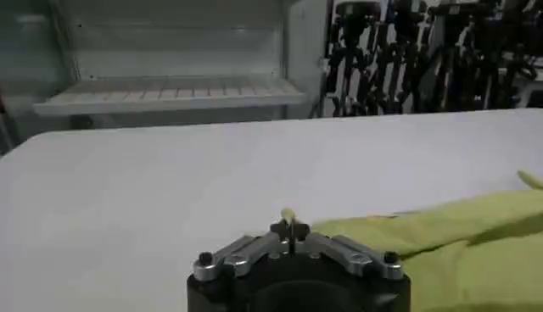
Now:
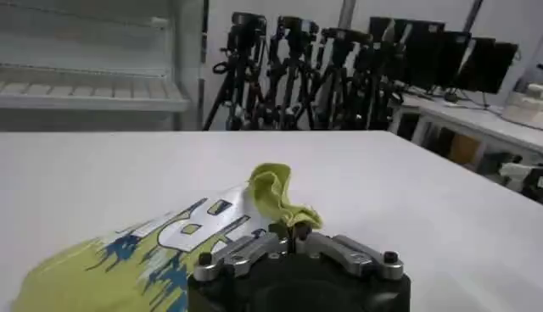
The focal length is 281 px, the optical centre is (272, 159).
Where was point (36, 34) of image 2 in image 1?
[174, 48]
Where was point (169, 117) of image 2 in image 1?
[277, 110]
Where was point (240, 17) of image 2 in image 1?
[350, 7]
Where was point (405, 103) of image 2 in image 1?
[538, 79]
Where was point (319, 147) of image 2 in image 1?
[472, 127]
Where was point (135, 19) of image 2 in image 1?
[249, 24]
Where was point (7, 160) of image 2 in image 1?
[222, 145]
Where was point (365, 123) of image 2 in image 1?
[482, 103]
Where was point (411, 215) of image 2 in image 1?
out of view
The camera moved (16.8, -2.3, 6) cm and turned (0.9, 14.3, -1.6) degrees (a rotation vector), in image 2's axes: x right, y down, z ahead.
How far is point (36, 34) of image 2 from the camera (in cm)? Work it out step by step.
Same point in image 1: (174, 48)
Lens distortion: small
Corrected for the turn = (174, 48) rotated by (-0.9, -14.3, 1.6) degrees = (91, 35)
Shift in x = 91 − 36 = 55 px
Pixels from centre = 91 − 272 = -181 px
Depth = (focal length × move right − pixels from centre × move ahead) ÷ shift = (281 × 16.8 − (-181) × 6) ÷ 55 = (4720.8 − (-1086)) ÷ 55 = 5806.8 ÷ 55 = 105.6 cm
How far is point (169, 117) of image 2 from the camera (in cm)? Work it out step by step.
Same point in image 1: (277, 110)
Lens distortion: small
Corrected for the turn = (277, 110) rotated by (-0.9, -14.3, 1.6) degrees = (207, 112)
Shift in x = 207 − 169 = 38 px
Pixels from centre = 207 − 272 = -65 px
Depth = (focal length × move right − pixels from centre × move ahead) ÷ shift = (281 × 16.8 − (-65) × 6) ÷ 38 = (4720.8 − (-390)) ÷ 38 = 5110.8 ÷ 38 = 134.5 cm
